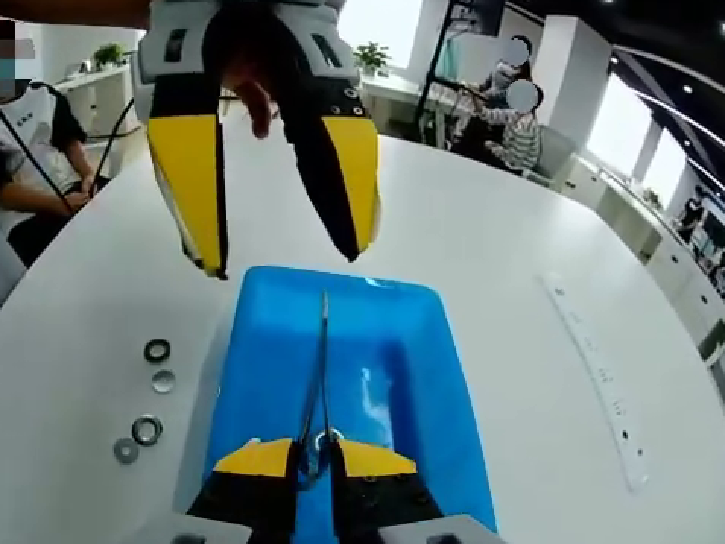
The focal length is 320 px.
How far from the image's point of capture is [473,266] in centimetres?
34.9

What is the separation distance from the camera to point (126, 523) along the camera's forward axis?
0.090m

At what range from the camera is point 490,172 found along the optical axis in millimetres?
702

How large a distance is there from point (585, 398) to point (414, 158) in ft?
1.680

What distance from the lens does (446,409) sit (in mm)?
160

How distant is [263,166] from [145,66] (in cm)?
37.3

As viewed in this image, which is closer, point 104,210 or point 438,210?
point 104,210

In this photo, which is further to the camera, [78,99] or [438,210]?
[78,99]

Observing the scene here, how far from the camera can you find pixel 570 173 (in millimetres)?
2788

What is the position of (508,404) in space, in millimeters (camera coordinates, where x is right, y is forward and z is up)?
(116, 215, -99)

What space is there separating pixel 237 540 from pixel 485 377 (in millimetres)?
226

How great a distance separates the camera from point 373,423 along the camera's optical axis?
0.178 meters

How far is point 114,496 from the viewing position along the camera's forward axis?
0.320 ft

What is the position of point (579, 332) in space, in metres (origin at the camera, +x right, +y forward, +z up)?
(0.260, 0.313, -0.063)

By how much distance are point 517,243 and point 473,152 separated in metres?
1.969

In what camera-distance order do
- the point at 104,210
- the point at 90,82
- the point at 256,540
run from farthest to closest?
the point at 90,82, the point at 104,210, the point at 256,540

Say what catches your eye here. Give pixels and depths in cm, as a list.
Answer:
- tweezers (324,359): 19.8 cm

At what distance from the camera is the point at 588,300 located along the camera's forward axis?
37.8 cm
